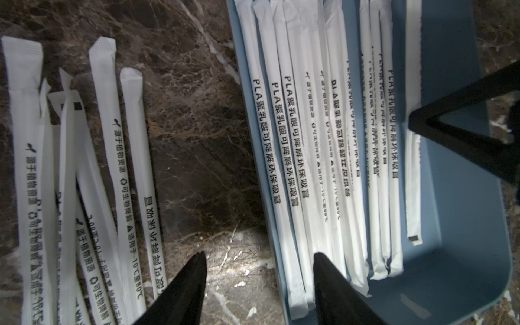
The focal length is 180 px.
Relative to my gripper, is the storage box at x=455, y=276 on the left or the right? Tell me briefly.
Right, as far as I can tell.

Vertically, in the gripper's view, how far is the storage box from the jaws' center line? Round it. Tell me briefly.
Should be 3 inches down.

